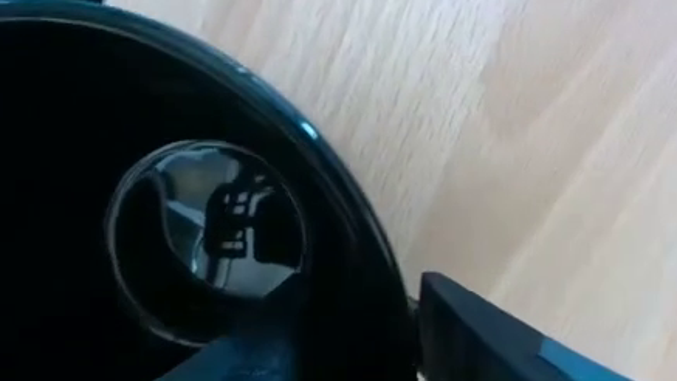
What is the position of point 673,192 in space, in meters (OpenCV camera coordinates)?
(0.102, 0.001, 0.156)

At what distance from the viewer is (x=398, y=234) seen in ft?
0.52

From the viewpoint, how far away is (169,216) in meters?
0.15

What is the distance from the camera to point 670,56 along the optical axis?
0.15 meters

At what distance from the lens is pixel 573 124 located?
0.506ft

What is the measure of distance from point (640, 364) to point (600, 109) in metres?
0.23

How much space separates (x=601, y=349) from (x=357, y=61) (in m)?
0.12

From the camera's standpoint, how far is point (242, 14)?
152mm

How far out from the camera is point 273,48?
15.3cm

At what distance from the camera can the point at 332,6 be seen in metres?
0.15

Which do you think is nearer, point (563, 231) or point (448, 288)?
point (448, 288)

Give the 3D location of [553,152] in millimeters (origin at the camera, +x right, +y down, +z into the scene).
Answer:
(65, -11, 156)

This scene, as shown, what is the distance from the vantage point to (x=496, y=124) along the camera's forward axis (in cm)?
15.5

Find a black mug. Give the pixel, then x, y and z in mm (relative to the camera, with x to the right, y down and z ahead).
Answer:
(2, 229), at (-93, 11, 133)

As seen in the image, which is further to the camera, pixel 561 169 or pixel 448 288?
pixel 561 169

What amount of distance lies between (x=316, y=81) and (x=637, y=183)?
0.337ft

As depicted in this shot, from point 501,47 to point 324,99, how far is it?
0.180ft
